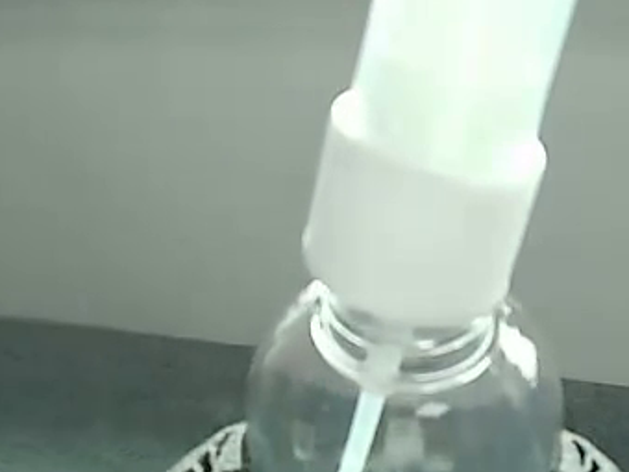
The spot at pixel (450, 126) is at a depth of 3.5 inches.
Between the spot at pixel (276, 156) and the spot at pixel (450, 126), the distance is 17.0 inches.
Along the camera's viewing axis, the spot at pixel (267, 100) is 19.8 inches out.
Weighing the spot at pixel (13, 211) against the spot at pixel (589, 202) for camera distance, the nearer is the spot at pixel (589, 202).
